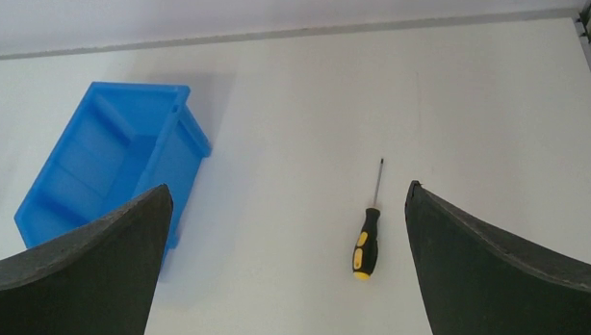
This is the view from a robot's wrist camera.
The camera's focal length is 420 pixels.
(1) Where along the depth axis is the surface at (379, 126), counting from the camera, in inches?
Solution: Estimated at 22.2 in.
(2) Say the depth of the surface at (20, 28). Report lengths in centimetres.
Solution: That's 76.8 cm.
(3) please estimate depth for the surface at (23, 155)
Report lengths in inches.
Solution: Estimated at 26.5 in.
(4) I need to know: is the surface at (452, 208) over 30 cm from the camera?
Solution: nope
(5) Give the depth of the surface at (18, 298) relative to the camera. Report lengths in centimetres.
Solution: The camera is 6.5 cm from the surface at (18, 298).
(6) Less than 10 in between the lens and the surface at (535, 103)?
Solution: nope
